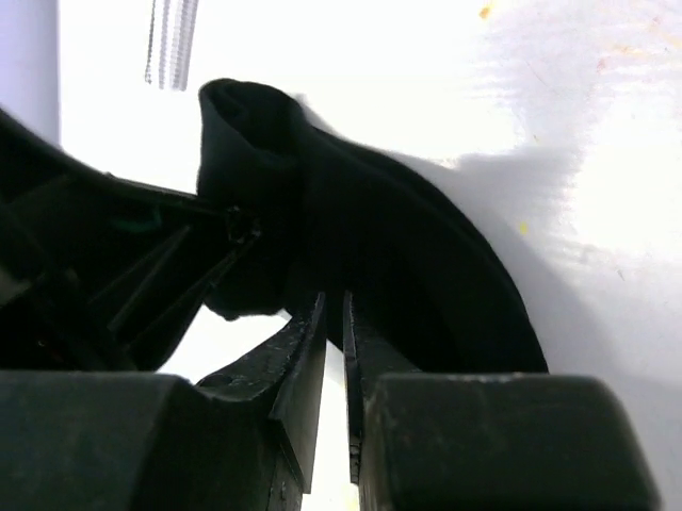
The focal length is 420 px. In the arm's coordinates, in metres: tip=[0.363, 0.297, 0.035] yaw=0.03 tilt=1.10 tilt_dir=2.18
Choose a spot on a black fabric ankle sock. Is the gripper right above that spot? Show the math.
Black fabric ankle sock: pixel (354, 223)
Where the gripper would land: (334, 305)
Gap right in the picture ≈ 0.000 m
Gap up in the picture ≈ 0.029 m
Picture right, in the arm's axes = (cos(yaw), sin(yaw)) = (cos(0.03), sin(0.03)) = (1.000, 0.030)
Picture up, in the arm's axes = (-sin(yaw), cos(yaw)) = (-0.030, 1.000)
Move = gap right × picture right + gap up × picture up = 0.000 × (1.000, 0.030) + 0.029 × (-0.030, 1.000) = (-0.001, 0.029) m
New position = tip + move = (0.363, 0.297) + (-0.001, 0.029) = (0.362, 0.326) m
Distance to move = √((-0.001)² + 0.029²) = 0.029 m
Lined up (within 0.02 m)? 0.029 ≥ 0.02, so no
